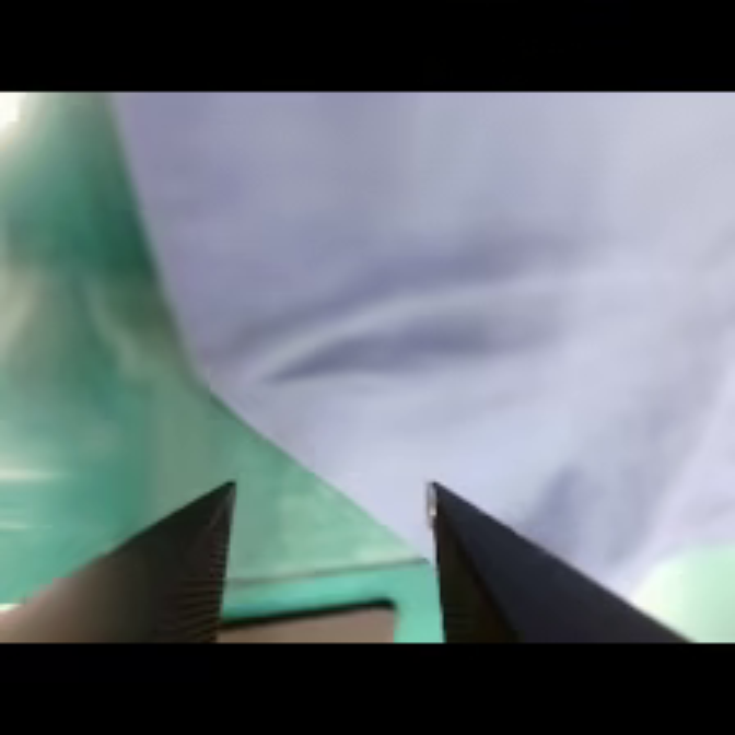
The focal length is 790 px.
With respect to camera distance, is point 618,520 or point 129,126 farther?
point 618,520

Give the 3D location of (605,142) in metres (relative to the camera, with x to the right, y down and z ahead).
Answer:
(0.067, -0.061, 0.202)

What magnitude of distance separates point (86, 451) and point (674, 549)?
21.8 centimetres

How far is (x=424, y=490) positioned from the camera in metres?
0.254

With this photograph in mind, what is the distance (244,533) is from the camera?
0.816ft

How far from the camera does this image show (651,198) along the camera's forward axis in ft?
0.705

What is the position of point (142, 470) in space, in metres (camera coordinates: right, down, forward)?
(-0.058, 0.026, 0.227)

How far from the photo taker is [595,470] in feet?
0.875

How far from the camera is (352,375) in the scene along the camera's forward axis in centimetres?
22.1

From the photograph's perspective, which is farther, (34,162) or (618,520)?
(618,520)

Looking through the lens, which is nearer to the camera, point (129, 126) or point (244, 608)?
point (129, 126)

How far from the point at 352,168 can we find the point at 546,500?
138 mm

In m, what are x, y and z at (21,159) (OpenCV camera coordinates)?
(-0.071, -0.049, 0.175)

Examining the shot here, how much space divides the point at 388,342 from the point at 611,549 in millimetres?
134

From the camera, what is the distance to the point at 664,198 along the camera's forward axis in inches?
8.50

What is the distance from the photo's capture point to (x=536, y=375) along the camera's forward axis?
0.780 feet

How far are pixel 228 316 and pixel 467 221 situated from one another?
0.218 ft

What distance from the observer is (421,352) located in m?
0.222

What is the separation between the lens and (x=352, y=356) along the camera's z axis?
0.713ft

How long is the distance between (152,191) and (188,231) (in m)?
0.012
